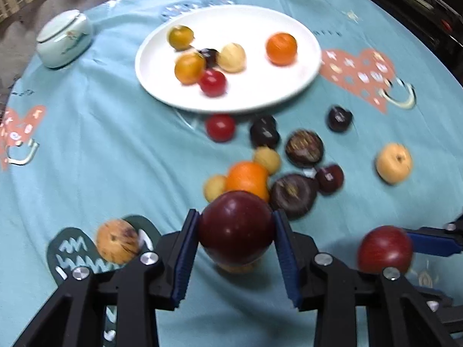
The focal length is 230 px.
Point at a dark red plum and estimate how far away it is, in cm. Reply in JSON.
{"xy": [236, 224], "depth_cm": 9.9}
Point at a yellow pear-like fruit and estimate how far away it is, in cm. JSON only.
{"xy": [393, 163], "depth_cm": 20.3}
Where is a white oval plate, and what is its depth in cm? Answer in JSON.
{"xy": [289, 93], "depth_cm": 23.7}
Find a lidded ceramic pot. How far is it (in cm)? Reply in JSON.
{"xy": [62, 37], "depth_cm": 31.3}
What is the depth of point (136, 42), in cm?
36.5
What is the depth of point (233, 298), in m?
0.172
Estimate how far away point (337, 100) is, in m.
0.276
